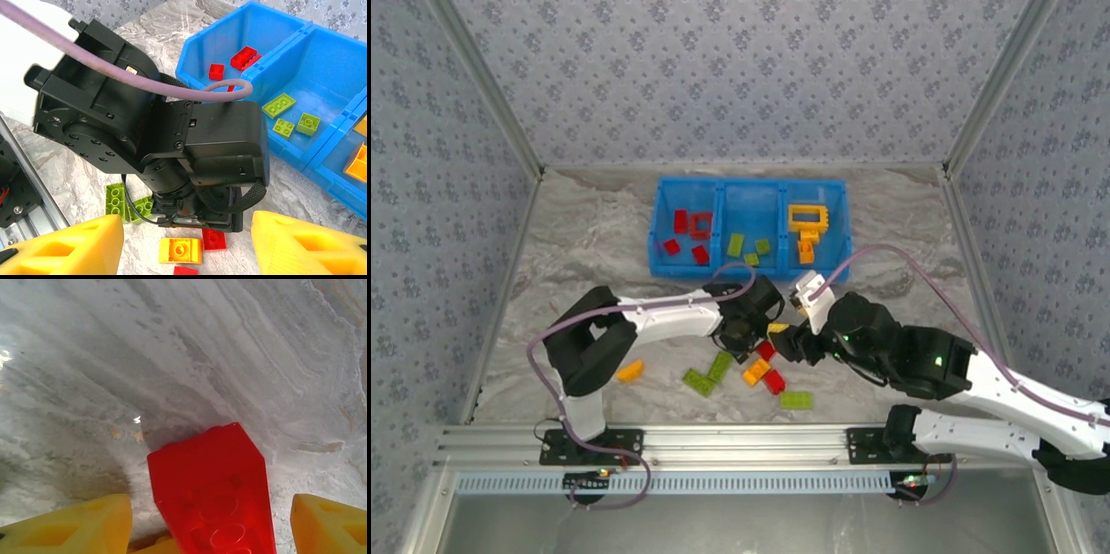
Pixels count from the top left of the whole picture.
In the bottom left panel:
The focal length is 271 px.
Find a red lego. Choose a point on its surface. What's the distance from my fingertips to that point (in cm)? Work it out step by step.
Where the fingertips would meet: pixel (211, 508), depth ~ 9.3 cm
Red lego: pixel (214, 506), depth ~ 8.2 cm
Ahead = object depth - fingertip depth = 8.2 - 9.3 = -1.1 cm
Right of the fingertips ~ 0.1 cm
Down from the fingertips ~ -0.5 cm
Straight-line distance = sqrt(ahead**2 + right**2 + down**2) = sqrt((-1.1)**2 + 0.1**2 + (-0.5)**2) = 1.2 cm
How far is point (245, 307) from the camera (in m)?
0.075
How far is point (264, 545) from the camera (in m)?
0.098
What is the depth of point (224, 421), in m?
0.093
